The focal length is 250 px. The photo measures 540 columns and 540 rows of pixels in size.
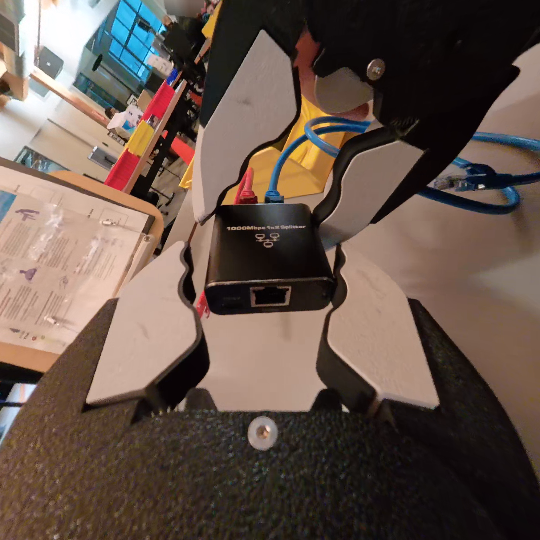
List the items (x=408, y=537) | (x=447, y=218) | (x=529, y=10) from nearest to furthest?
(x=408, y=537)
(x=529, y=10)
(x=447, y=218)

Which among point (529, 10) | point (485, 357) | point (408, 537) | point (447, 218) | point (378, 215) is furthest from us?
point (447, 218)

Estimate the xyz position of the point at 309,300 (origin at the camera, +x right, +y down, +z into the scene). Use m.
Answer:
(0.017, 0.012, 0.105)

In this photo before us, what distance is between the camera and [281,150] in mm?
364

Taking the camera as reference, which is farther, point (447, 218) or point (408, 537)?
point (447, 218)

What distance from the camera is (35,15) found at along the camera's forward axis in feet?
11.952

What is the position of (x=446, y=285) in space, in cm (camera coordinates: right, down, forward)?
(13.7, 1.1, 19.5)

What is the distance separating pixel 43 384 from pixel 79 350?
0.034 ft

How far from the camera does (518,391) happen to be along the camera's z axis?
150 millimetres

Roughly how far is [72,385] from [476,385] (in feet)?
0.326

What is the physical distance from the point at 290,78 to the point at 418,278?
18.6 centimetres

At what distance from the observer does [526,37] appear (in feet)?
0.243

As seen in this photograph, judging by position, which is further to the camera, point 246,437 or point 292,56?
point 292,56

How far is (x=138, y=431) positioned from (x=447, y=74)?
0.133 m

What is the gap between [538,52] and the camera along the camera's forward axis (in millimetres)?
214

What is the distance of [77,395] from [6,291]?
0.525 meters

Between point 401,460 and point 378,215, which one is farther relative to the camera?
point 378,215

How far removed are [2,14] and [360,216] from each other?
6.112m

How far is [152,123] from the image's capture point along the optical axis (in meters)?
1.944

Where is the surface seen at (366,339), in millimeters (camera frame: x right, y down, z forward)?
(28, 20, 74)

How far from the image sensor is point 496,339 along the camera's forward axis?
0.541 ft

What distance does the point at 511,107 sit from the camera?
0.695 ft

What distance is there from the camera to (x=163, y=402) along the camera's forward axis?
6.5 cm
